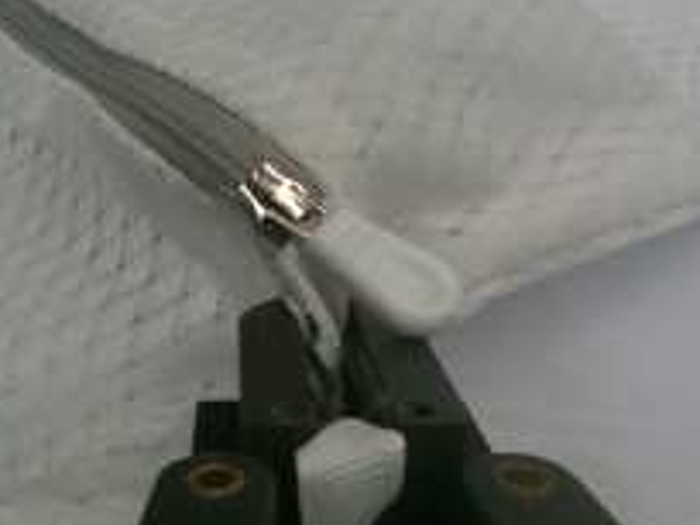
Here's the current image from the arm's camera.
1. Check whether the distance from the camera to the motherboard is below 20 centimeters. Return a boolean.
I can't find the motherboard in this picture.
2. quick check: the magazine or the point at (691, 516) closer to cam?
No magazine in view, so I can't say.
